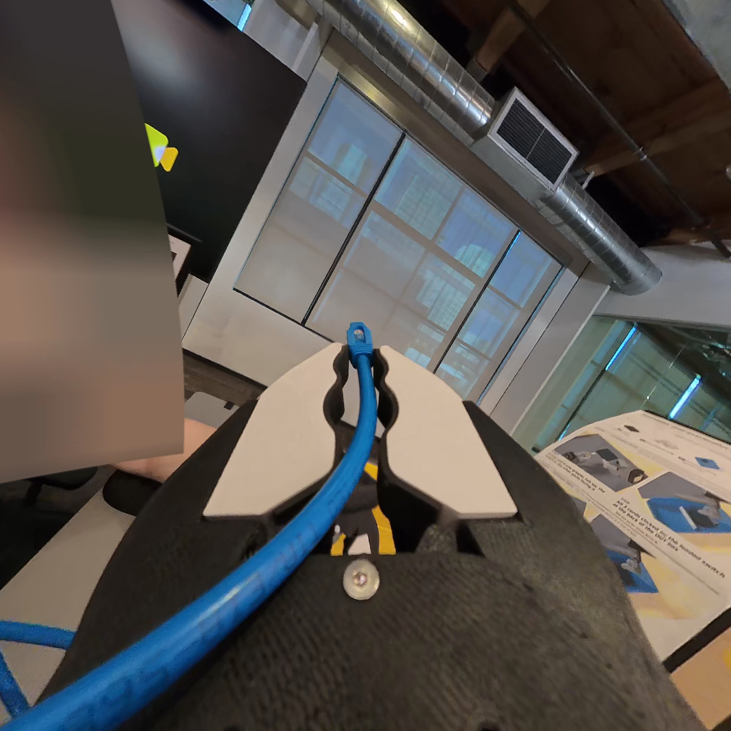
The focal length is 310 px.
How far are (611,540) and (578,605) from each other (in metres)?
0.506

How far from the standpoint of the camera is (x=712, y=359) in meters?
3.420

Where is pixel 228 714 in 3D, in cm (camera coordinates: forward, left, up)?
(3.8, 1.7, -4.3)

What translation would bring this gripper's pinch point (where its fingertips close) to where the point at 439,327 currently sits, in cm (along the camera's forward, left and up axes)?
(326.6, -82.1, 41.9)

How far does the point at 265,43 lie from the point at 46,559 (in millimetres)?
3159

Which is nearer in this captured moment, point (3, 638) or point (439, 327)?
point (3, 638)

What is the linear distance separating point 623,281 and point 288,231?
10.445 ft

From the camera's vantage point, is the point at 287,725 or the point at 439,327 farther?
the point at 439,327

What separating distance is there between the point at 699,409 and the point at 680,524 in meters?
6.159

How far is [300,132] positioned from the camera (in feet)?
8.519

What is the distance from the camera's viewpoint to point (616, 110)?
91.85 inches

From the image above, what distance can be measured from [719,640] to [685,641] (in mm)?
27

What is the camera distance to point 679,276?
2.698 meters

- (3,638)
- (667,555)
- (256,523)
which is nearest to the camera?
(256,523)

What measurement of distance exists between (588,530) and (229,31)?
1884 mm

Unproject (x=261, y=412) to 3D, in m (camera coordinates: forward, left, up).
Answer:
(0.090, 0.031, -0.014)

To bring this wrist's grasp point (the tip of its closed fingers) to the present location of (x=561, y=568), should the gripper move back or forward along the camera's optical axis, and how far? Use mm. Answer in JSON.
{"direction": "back", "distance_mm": 90}

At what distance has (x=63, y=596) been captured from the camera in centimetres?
31.3

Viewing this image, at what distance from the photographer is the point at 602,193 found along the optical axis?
9.587 ft

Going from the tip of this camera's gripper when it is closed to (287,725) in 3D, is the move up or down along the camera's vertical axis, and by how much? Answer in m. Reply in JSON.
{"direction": "down", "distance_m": 0.050}

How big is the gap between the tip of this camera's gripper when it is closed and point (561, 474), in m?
0.538

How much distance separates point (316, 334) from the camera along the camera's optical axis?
309.2 cm

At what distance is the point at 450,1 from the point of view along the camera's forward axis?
2.233 m

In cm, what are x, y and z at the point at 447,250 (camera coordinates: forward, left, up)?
(320.8, -86.2, 120.5)

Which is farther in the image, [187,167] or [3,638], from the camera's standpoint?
[187,167]

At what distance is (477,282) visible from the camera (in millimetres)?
3365

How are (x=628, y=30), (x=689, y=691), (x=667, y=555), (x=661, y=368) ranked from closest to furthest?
1. (x=689, y=691)
2. (x=667, y=555)
3. (x=628, y=30)
4. (x=661, y=368)
